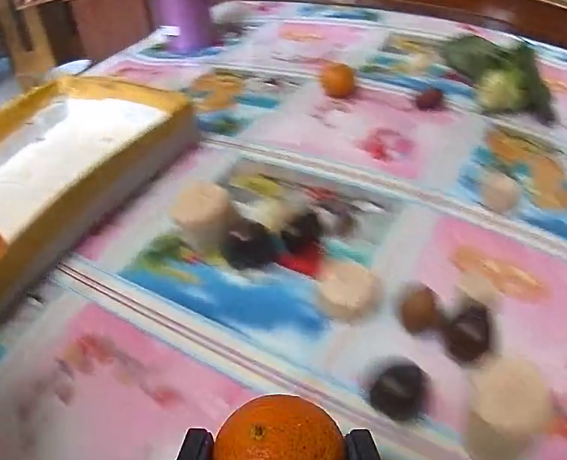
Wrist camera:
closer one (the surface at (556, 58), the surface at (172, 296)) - The surface at (172, 296).
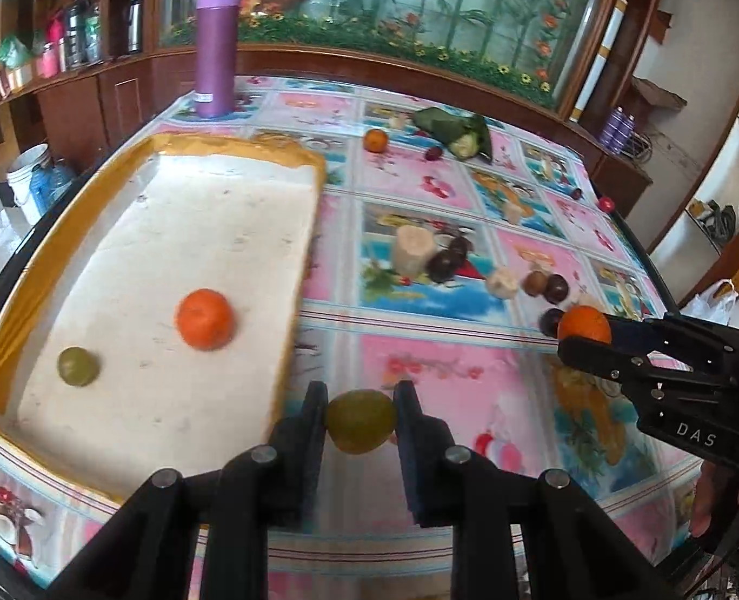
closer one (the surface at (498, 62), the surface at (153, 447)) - The surface at (153, 447).
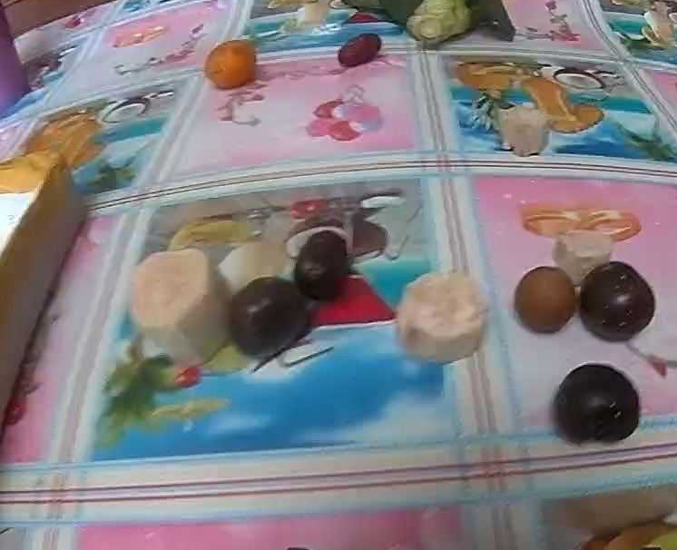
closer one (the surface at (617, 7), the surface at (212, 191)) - The surface at (212, 191).
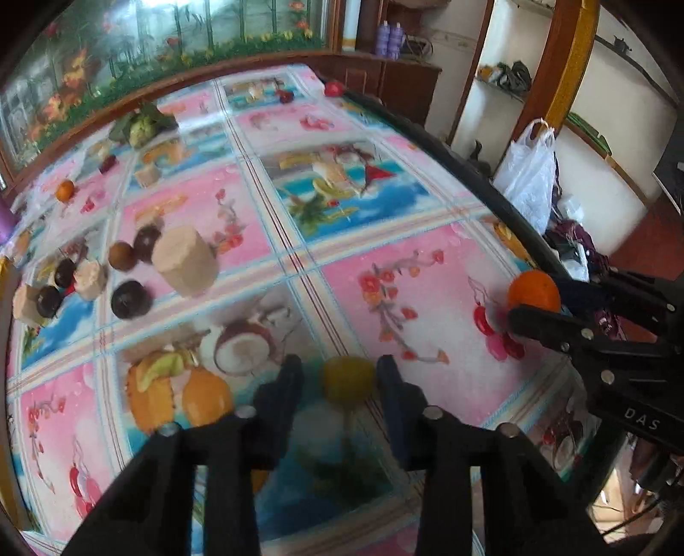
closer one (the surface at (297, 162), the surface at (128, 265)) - The surface at (128, 265).
